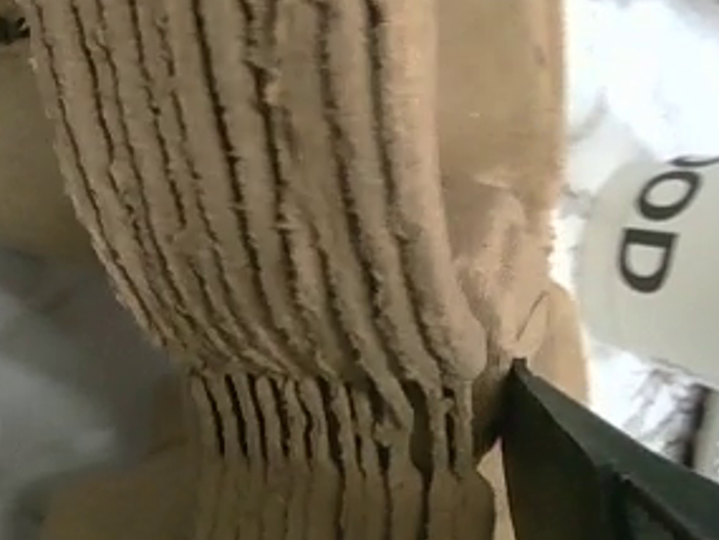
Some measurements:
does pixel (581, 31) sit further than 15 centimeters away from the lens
Yes.
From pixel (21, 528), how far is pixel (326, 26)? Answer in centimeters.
Approximately 13.8 centimeters.
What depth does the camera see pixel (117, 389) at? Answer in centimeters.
Approximately 20.2 centimeters.
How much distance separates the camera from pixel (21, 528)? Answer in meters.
Approximately 0.191 meters.
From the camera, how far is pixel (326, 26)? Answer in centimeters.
Approximately 9.4 centimeters.
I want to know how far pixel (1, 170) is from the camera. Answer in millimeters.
Approximately 134 millimeters.
